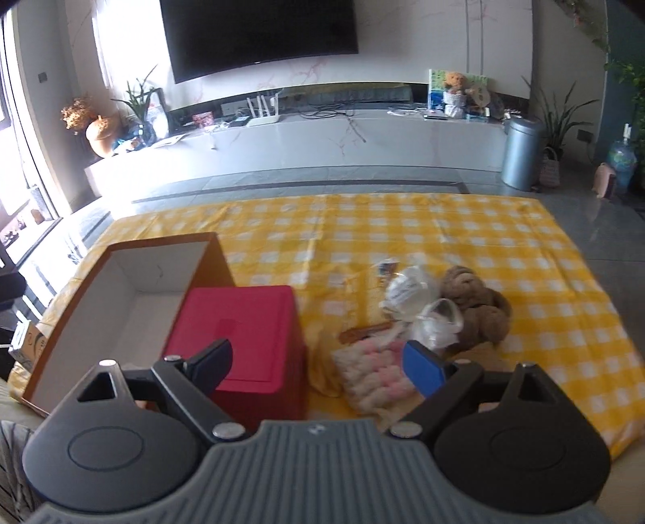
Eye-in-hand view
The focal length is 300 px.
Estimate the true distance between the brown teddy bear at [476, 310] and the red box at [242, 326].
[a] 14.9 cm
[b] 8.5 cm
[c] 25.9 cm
c
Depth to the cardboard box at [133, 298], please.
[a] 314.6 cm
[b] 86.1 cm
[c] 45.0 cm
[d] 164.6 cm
c
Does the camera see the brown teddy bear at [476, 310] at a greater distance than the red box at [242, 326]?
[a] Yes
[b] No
a
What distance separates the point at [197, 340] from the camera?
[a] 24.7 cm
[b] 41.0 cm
a
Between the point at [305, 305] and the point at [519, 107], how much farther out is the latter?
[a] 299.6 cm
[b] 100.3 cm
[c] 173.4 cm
b
